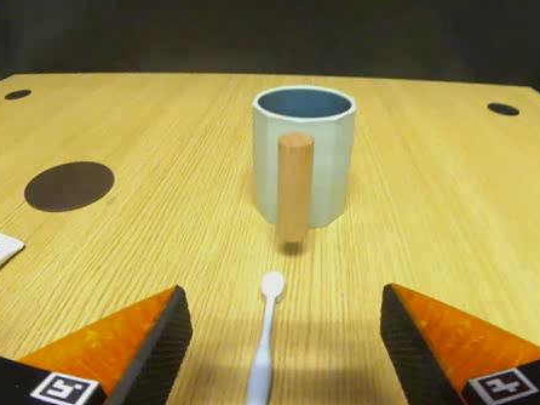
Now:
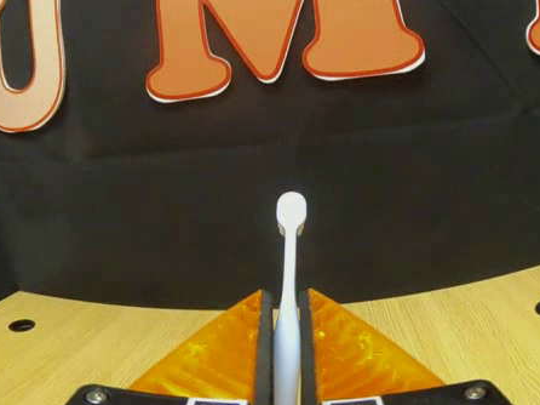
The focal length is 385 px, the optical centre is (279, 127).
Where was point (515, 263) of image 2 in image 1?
[472, 71]
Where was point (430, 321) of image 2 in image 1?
[400, 103]
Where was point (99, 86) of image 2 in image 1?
out of view
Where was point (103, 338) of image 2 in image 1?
[94, 97]
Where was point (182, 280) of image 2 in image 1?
[181, 40]
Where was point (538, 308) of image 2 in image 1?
[490, 107]
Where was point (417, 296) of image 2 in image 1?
[385, 80]
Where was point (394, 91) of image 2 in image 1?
out of view
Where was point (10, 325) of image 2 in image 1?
[6, 96]
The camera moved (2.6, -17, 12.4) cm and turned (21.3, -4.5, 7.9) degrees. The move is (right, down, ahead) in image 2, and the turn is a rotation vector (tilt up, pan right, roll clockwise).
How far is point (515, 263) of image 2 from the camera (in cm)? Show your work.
In image 1: (472, 71)
Lens distortion: too large to triangulate
Depth ≈ 48.1 cm
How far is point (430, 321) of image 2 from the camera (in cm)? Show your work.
In image 1: (400, 103)
Lens distortion: too large to triangulate
Depth ≈ 43.4 cm
